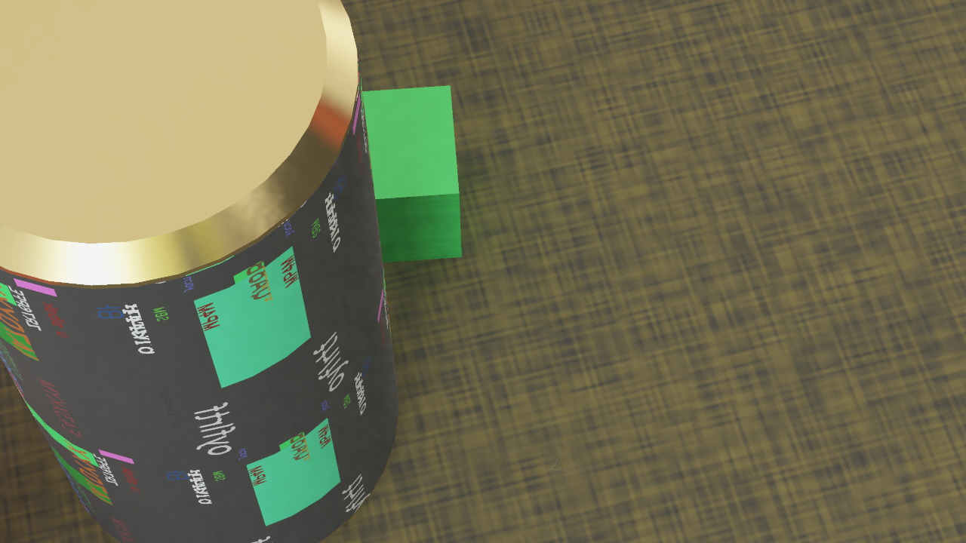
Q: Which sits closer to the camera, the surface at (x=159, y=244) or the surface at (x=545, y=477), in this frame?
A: surface at (x=159, y=244)
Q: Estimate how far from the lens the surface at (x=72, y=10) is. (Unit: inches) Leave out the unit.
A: 10.0
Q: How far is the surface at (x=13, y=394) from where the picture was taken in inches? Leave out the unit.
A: 14.2
